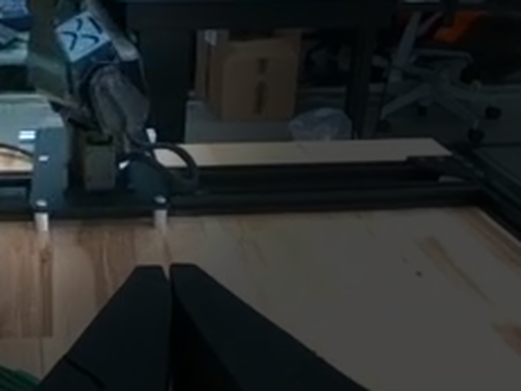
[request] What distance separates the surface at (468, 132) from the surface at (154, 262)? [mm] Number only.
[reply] 3001
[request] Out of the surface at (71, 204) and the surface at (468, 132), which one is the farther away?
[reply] surface at (468, 132)
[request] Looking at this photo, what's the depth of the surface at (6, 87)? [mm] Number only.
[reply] 924
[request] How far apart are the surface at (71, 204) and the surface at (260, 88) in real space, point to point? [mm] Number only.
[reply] 2777
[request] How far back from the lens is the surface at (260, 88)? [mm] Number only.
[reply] 3361
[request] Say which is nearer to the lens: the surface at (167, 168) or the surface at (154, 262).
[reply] surface at (154, 262)
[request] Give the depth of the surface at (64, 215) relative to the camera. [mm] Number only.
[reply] 633
